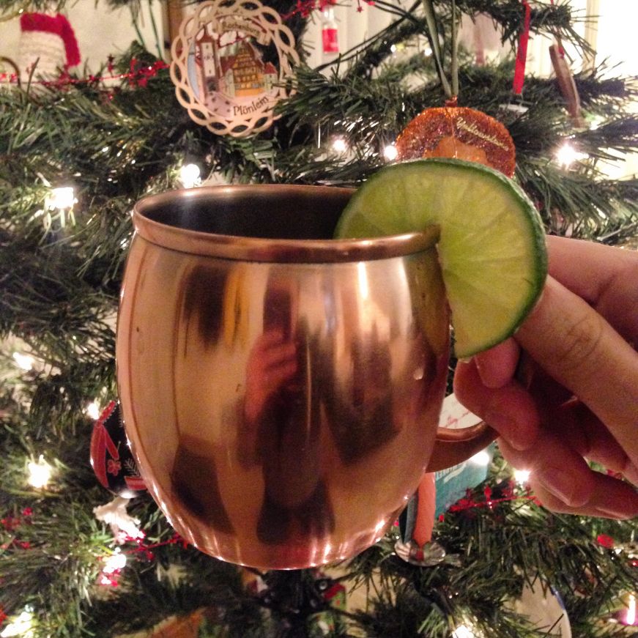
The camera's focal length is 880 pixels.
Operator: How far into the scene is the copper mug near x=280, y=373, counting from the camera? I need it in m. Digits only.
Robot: 0.221
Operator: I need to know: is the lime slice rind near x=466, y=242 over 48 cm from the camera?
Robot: no
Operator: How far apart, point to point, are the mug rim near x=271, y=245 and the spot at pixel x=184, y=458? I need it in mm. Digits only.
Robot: 64
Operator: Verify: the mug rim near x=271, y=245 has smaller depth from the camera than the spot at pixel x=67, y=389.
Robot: yes
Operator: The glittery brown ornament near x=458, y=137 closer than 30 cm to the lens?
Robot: no
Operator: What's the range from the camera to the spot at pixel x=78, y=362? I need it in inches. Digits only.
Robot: 21.3
